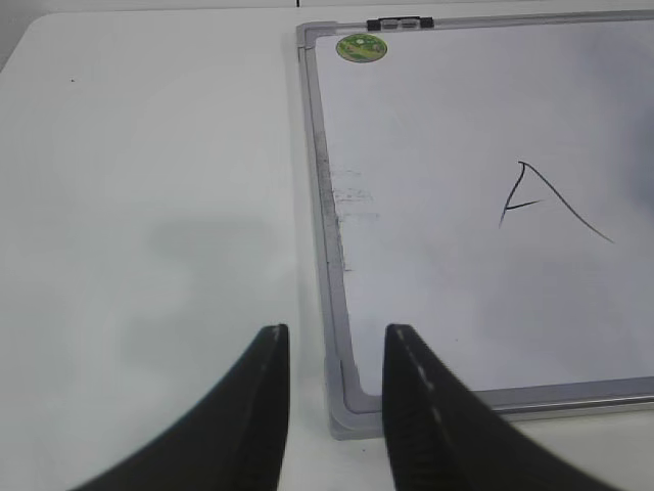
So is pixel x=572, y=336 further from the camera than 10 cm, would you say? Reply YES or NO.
YES
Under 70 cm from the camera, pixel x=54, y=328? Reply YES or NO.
YES
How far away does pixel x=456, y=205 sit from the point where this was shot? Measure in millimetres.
407 mm
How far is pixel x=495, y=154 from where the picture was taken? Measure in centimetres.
44.3 cm
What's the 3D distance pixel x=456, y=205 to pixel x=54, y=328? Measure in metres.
0.308 m
